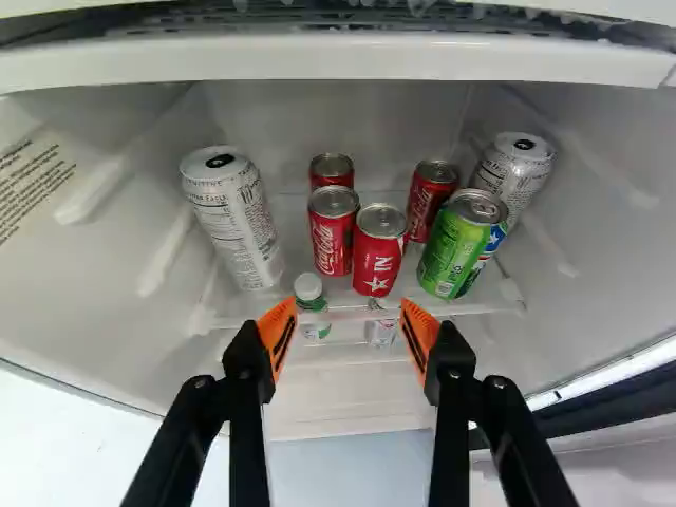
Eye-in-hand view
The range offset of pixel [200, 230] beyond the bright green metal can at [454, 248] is 0.059 metres.
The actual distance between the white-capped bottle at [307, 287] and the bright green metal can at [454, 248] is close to 0.205 metres.
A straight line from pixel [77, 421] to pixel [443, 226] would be 0.852 metres long.
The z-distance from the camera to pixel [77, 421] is 0.539 metres.
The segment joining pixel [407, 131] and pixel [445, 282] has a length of 0.268 metres.
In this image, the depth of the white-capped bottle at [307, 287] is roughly 0.361 metres.
